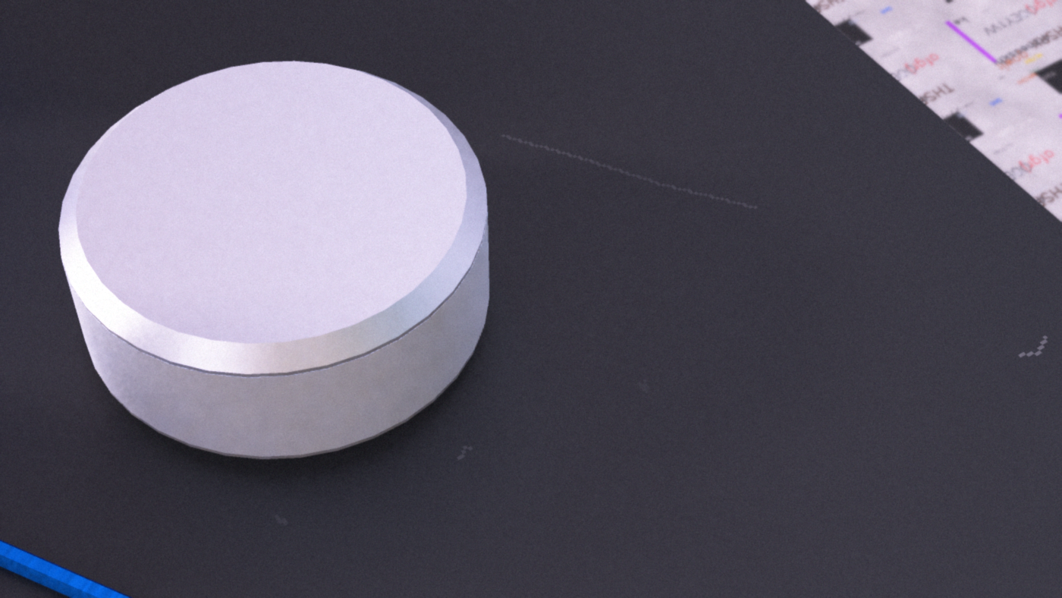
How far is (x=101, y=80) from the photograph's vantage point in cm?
43.3

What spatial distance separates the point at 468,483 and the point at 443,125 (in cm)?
7.4

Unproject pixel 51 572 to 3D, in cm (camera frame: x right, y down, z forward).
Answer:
(-8.9, 5.1, 34.0)

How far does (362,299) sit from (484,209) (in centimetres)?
3.5

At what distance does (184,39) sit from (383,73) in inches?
1.98

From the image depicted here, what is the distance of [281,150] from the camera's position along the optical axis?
1.209ft

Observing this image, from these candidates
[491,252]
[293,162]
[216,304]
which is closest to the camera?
[216,304]

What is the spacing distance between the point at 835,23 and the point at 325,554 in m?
1.61

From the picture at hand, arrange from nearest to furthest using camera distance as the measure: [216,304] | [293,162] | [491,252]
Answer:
[216,304]
[293,162]
[491,252]

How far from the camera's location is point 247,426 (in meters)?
0.35

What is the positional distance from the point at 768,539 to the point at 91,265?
14.0 cm

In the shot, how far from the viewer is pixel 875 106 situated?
1.404 feet

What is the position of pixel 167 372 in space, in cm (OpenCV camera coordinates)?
(-6.8, 1.4, 34.2)

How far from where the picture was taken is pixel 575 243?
15.73 inches

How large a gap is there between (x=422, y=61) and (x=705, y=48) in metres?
0.07

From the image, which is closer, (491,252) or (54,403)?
(54,403)

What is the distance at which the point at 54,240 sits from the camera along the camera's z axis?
0.40 meters

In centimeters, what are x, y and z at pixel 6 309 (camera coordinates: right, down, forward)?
(-11.1, 0.2, 38.7)

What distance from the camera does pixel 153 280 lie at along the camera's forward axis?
1.134ft

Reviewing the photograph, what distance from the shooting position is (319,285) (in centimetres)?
34.5

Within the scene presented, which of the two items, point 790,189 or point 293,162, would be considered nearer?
point 293,162

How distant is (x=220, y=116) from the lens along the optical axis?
0.38 meters

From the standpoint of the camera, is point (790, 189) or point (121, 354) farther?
point (790, 189)
